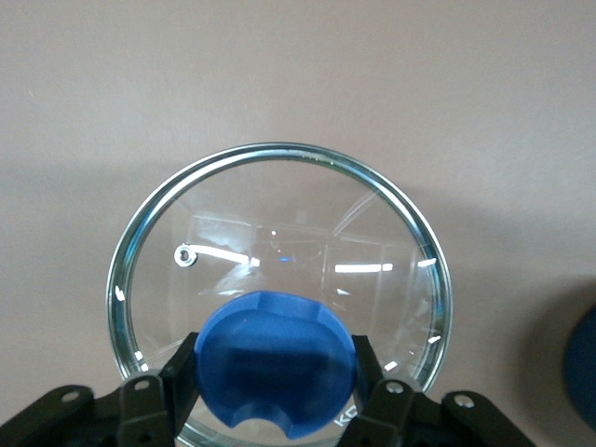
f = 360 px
Operator: At which pixel can you see the lid, and how far away, in centimetres? (Use "not visible" if it's out of view.)
Robot: (279, 279), 32cm
Operator: Point to a smooth blue knob, then give the depth in centimetres. (Use "not visible" if it's out of view.)
Robot: (276, 361), 14cm
Operator: From where this photo was taken, how far away is the surface at (18, 27)? Answer in centimetres.
Robot: 33cm
